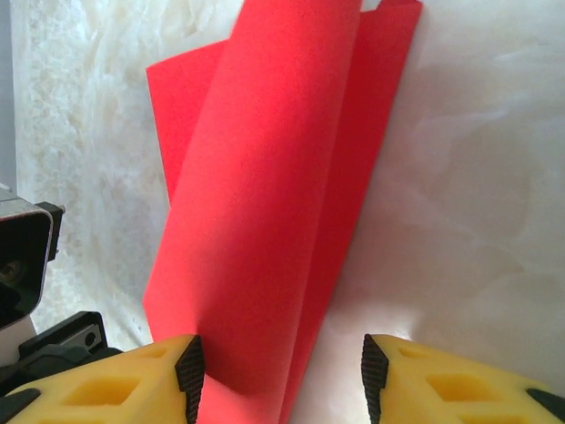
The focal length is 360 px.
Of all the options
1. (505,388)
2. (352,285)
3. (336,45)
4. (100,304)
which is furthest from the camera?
(100,304)

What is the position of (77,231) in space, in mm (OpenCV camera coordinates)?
(-183, 17, 316)

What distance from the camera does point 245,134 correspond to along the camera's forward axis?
9.0 centimetres

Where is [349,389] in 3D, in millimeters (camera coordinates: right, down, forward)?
(22, 57, 114)

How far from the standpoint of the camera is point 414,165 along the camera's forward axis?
95 mm

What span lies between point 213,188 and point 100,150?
0.21 m

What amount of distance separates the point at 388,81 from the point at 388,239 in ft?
0.14

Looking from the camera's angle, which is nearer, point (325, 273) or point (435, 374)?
point (435, 374)

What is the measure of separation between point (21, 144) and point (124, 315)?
1.240 ft

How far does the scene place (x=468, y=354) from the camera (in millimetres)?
88

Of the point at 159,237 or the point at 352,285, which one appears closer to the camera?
the point at 352,285

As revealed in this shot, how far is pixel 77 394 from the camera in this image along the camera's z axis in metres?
0.06

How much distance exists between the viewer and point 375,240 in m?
0.10

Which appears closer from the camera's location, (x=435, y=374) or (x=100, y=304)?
(x=435, y=374)

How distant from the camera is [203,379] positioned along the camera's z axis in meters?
0.10

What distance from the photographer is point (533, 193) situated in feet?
0.25

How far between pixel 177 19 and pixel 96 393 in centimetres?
17.0

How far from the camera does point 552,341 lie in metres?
0.07

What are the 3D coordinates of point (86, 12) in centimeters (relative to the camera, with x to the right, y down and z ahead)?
(-14.9, -15.2, 27.1)

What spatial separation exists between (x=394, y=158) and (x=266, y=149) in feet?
0.12

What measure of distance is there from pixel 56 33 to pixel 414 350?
1.316 ft

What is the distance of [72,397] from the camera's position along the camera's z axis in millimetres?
63

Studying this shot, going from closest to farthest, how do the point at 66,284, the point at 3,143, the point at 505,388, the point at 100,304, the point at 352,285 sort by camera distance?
the point at 505,388 < the point at 352,285 < the point at 100,304 < the point at 66,284 < the point at 3,143
